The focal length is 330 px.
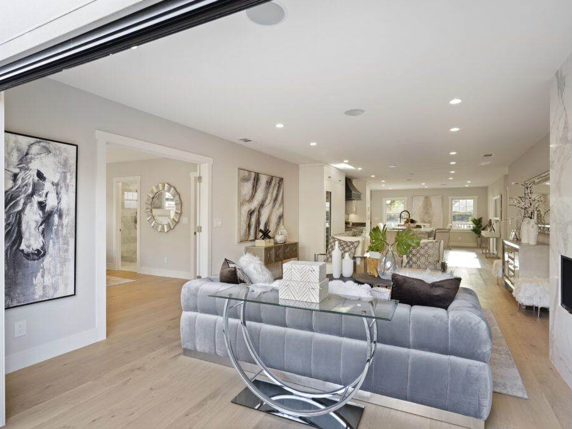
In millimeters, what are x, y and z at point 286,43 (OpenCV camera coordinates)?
(2, -1240, 2370)

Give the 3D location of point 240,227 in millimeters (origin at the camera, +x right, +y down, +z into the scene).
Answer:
(-781, 219, 5695)

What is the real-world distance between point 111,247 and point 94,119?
5.15 meters

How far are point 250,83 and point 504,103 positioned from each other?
8.96 ft

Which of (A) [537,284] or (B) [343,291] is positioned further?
(A) [537,284]

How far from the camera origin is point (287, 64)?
2.69 metres

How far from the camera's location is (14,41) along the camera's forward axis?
65.5 inches

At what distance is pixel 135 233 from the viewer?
8082mm

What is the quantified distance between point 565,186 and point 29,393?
14.3 ft

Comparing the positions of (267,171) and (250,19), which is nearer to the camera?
(250,19)

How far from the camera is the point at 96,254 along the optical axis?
3458 mm

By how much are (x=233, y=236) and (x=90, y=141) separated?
2.69m

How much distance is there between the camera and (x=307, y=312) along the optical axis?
2.38 metres

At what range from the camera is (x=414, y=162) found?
23.7 ft

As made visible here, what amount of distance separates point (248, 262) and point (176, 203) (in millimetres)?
3908

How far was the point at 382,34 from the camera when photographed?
2229 mm

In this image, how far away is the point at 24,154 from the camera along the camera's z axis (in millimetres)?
2872

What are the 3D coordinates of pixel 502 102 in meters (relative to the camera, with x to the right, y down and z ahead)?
(2.33, -1.21, 3.44)

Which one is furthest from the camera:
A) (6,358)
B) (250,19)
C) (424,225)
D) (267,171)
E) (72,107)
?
(424,225)

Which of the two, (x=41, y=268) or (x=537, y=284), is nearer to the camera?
(x=41, y=268)

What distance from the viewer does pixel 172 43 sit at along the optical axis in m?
2.43

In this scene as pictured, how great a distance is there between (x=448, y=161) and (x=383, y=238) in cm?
417

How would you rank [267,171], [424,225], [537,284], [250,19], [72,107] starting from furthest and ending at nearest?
[424,225]
[267,171]
[537,284]
[72,107]
[250,19]
